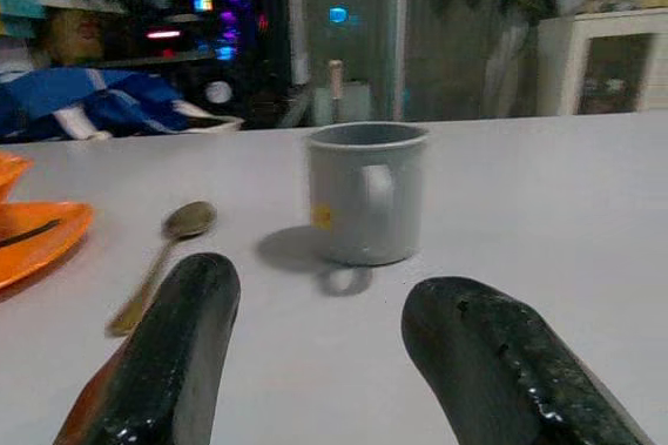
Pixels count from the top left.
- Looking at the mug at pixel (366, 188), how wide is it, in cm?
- About 7.2cm.
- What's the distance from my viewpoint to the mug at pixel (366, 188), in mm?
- Looks like 281mm.
